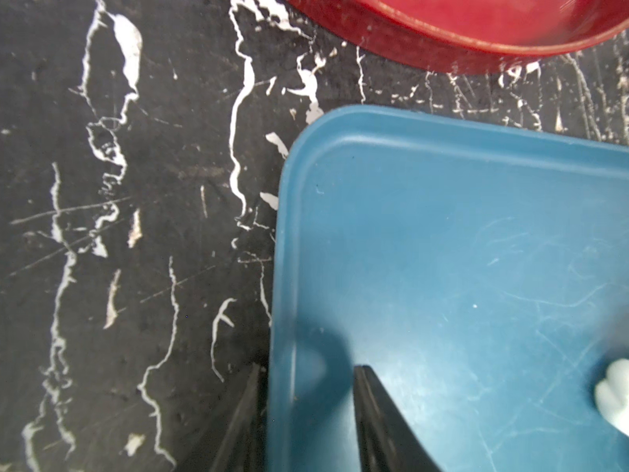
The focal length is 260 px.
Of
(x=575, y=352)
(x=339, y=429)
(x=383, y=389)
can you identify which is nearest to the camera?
(x=383, y=389)

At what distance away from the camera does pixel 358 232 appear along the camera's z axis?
0.11 m

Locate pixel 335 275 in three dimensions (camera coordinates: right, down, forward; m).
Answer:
(0.008, 0.015, 0.107)

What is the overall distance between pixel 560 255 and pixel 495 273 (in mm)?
38

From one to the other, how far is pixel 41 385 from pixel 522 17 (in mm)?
257

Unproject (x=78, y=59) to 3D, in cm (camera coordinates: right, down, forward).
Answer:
(-8.4, -5.9, 9.1)

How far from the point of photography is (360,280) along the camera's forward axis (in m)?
0.11

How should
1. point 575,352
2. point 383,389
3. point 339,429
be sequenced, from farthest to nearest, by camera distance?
point 575,352, point 339,429, point 383,389

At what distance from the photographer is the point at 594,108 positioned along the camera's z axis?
15.1 cm

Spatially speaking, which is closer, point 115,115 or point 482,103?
point 115,115

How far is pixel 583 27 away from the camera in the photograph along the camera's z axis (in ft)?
0.48

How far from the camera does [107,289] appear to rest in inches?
3.52

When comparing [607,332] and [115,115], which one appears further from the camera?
[607,332]

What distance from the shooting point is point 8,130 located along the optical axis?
8.5cm

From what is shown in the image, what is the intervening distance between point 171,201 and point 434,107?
0.401 feet

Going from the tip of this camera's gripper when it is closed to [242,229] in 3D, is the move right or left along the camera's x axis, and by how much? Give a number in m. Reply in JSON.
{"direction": "left", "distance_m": 0.026}

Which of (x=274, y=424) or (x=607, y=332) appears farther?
(x=607, y=332)

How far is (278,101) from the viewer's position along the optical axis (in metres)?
0.11

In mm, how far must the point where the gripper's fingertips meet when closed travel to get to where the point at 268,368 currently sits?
16

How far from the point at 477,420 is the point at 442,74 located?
5.81 inches

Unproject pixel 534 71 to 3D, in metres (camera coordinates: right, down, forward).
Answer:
(0.119, -0.083, 0.142)

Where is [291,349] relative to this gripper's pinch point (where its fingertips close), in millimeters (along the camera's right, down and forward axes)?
(-8, -8, 5)

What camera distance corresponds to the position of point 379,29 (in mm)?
103

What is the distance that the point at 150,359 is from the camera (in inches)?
3.59

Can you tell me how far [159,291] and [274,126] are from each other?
0.07 m

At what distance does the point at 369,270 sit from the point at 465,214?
5.3 cm

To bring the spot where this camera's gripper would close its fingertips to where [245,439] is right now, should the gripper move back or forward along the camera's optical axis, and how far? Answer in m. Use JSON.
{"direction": "back", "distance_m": 0.033}
